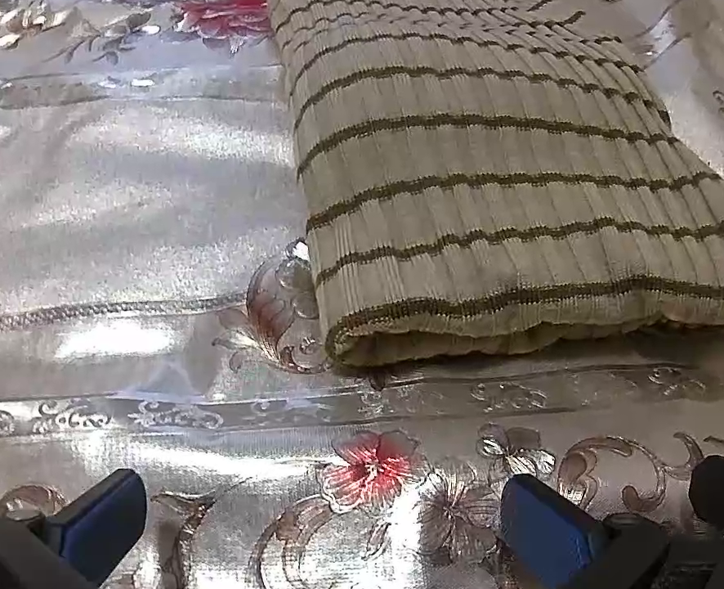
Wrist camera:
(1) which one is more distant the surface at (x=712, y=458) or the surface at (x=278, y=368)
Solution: The surface at (x=278, y=368)
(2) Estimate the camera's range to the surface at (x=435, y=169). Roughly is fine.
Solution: 22 cm
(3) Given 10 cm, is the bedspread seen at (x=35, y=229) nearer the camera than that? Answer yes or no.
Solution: No
